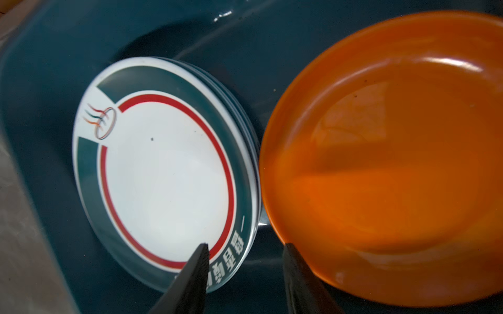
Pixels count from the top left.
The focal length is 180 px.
Query: Of right or left, which half of the picture lacks the part of the orange plate at 394,168?
Result: Left
Query: Which side should I shove the orange plate at 394,168 from, left or right, so it slides out of the frame across the more distant side edge?
Result: Right
Query: If you guide a person sharing the camera's view toward the teal-rimmed plate at 165,168 by clock directions, with 12 straight ahead, is it closer to 9 o'clock or 3 o'clock?
Result: 9 o'clock
